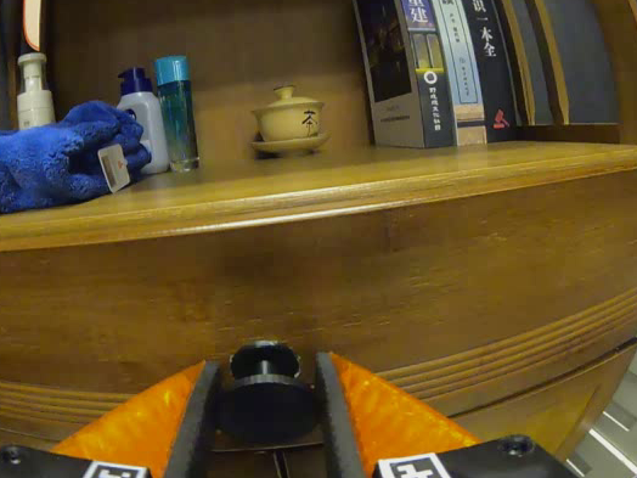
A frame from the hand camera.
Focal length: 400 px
The spot at pixel (409, 426) has a depth from the camera of 9.9 cm.
From the viewpoint of this photo, the spot at pixel (202, 353) is 17.7 cm away.
Measured from the camera, the spot at pixel (399, 414) is 10.7 cm away.
Taking depth into account, the spot at pixel (202, 353) and the spot at pixel (409, 426) are 11.2 cm apart.
Of the spot at pixel (509, 336) and the spot at pixel (321, 44), the more distant from the viewpoint is the spot at pixel (321, 44).
The distance between the lens and the spot at pixel (429, 427) is 9.7 cm.
The camera is separated from the spot at pixel (492, 235) by 18.5 cm.
